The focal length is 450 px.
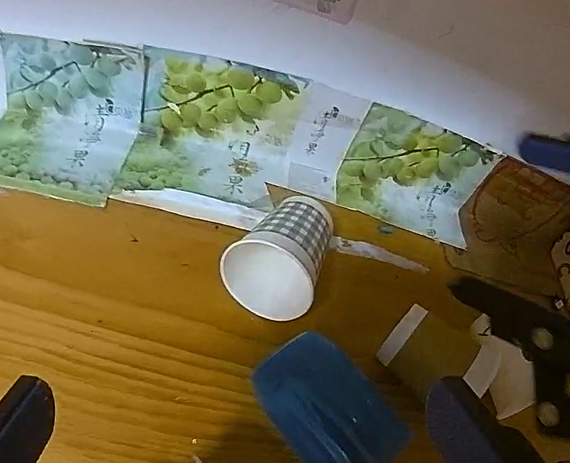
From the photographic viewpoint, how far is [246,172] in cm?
44.1

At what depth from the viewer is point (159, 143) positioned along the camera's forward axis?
0.432m

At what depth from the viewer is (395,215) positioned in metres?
0.468

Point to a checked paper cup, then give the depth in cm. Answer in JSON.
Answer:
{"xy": [281, 260], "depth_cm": 31.0}

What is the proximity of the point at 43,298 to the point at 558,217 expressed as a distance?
57.0 centimetres

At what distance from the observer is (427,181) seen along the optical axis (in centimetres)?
47.0

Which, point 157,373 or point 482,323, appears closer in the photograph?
point 157,373

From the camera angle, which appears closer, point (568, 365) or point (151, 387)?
point (568, 365)

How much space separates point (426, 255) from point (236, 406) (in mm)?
257

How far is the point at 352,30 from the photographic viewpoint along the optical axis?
352 mm

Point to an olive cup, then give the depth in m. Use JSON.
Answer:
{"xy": [424, 355], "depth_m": 0.306}

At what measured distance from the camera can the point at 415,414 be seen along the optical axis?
1.070ft

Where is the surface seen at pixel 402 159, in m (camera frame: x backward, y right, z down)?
(-0.451, 0.123, -0.075)

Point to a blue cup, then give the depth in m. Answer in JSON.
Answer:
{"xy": [326, 413], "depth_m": 0.249}

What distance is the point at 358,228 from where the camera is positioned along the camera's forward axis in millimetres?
439

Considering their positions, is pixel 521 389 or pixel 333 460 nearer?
pixel 333 460

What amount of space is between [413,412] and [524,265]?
26.9 cm

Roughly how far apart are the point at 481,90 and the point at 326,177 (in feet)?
0.610

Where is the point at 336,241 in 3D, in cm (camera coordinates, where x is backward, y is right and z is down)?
(-41.9, 4.9, 0.9)

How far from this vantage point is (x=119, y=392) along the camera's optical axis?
0.888ft
